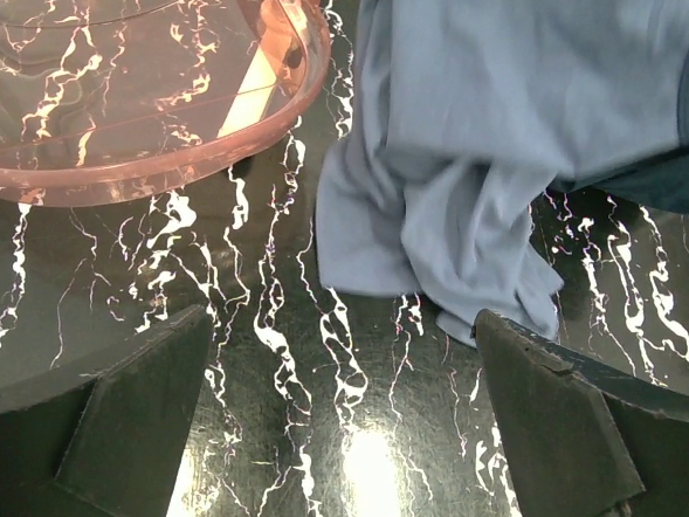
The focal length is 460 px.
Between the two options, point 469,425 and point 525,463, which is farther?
point 469,425

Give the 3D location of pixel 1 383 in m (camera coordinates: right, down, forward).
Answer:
(-0.250, 0.091, 0.332)

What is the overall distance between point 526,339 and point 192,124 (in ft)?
1.335

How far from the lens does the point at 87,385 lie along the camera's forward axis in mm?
83

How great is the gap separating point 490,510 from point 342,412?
137 mm

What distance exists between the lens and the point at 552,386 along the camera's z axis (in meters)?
0.095

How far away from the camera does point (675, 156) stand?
1.277 feet

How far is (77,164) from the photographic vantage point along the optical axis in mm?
407

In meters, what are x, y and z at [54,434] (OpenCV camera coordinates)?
(-0.047, 0.029, 0.074)

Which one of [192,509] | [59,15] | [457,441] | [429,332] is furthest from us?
[59,15]

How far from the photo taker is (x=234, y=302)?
1.250 feet

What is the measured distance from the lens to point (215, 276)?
38.7 centimetres

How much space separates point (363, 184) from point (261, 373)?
7.33 inches

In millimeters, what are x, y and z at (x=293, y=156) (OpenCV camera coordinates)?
(-50, -100, 446)

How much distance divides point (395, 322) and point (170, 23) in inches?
15.54

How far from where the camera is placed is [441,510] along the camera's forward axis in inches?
13.50

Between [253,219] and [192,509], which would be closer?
[192,509]

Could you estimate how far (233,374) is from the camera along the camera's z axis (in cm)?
35.9

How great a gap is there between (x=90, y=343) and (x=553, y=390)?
35.3 cm

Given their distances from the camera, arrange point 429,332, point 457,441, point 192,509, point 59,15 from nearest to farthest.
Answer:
1. point 192,509
2. point 457,441
3. point 429,332
4. point 59,15

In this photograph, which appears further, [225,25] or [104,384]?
[225,25]

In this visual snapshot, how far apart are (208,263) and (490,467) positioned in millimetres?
285

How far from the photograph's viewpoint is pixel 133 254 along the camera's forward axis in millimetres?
384
